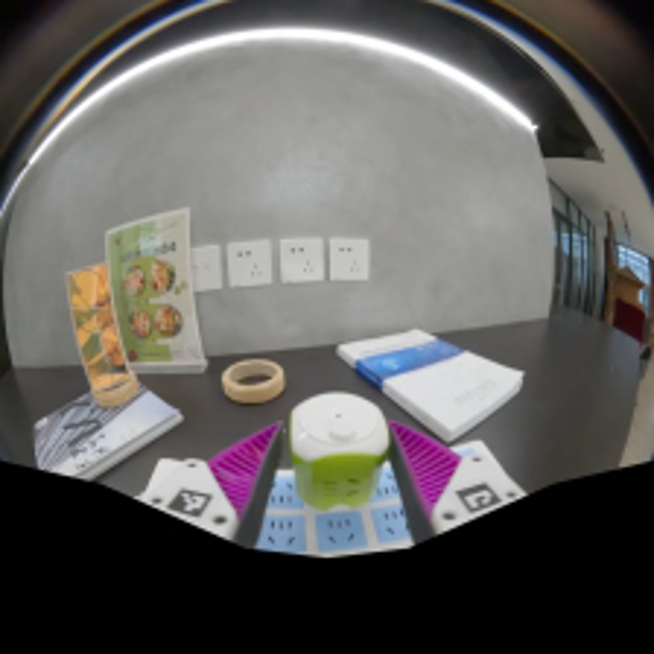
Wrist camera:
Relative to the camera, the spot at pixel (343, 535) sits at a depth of 13.4 cm.
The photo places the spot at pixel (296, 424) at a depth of 14.6 cm.
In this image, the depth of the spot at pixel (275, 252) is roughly 48.6 cm.
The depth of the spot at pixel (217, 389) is 39.2 cm.
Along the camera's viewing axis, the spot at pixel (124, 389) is 30.1 cm out.
